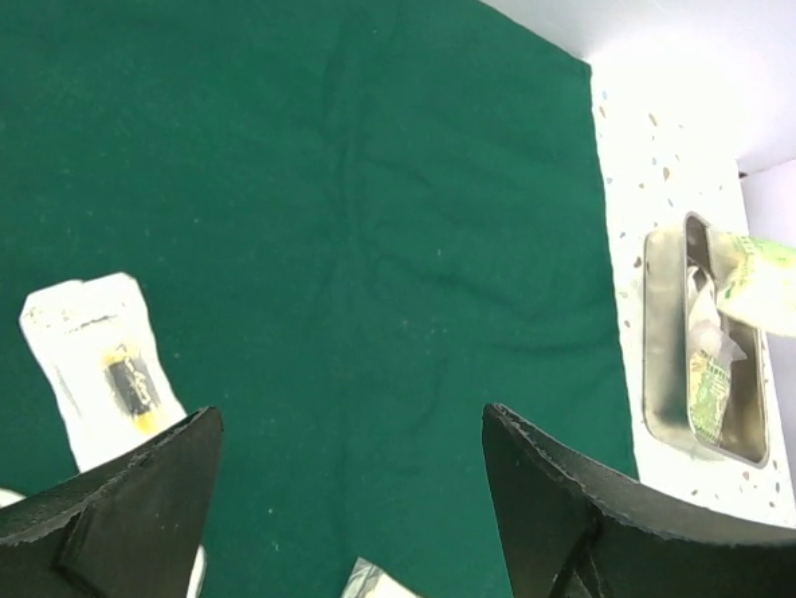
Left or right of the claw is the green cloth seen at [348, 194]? Left
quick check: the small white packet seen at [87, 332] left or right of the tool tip Left
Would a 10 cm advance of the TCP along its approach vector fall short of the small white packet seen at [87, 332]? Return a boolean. False
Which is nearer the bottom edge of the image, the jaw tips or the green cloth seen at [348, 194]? The jaw tips
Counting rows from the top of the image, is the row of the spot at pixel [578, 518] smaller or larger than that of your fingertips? Larger
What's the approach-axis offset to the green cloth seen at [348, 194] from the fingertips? 20.8 cm
